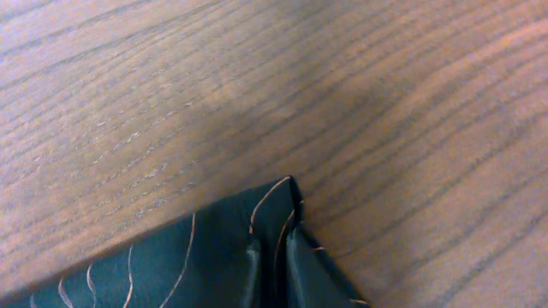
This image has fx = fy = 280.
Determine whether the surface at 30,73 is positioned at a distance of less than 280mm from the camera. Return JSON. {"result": true}
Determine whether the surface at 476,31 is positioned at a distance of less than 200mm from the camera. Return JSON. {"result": true}
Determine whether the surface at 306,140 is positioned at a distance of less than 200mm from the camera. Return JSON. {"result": true}
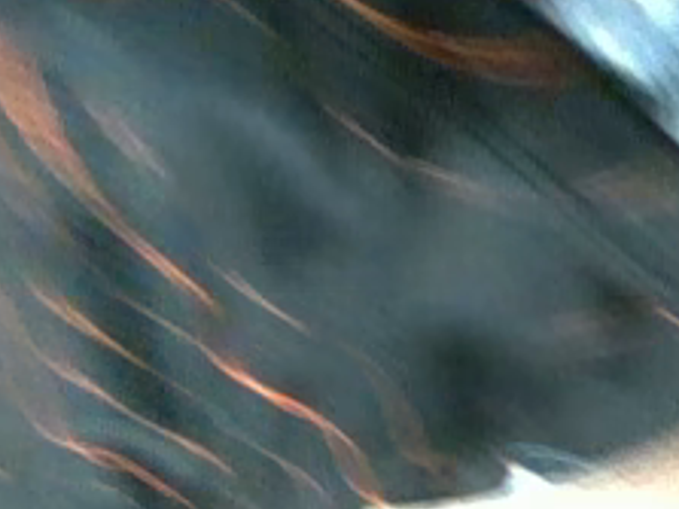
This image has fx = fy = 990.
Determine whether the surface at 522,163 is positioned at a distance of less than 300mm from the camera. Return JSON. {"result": true}
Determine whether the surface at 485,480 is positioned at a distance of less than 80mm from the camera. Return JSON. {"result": false}
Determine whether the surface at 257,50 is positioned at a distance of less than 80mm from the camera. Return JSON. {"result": false}
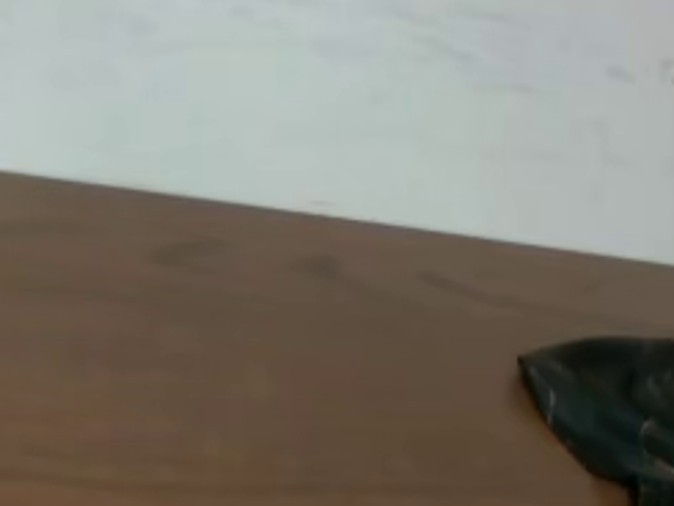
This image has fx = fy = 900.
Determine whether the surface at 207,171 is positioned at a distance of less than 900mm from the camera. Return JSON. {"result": true}
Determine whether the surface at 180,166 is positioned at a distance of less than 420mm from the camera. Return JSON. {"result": false}
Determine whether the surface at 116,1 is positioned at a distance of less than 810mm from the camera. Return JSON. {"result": true}
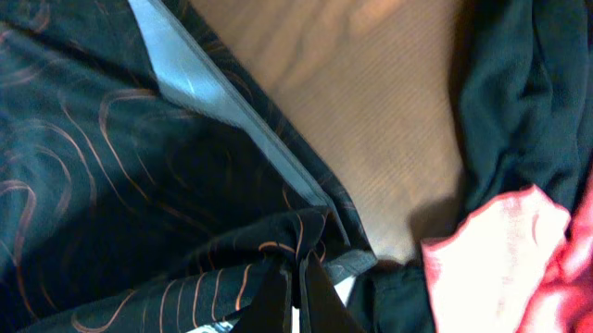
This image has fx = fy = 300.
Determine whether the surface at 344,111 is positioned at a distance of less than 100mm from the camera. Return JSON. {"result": false}
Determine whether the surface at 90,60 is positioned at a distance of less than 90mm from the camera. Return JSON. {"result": false}
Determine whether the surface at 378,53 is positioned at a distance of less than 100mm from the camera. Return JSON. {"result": false}
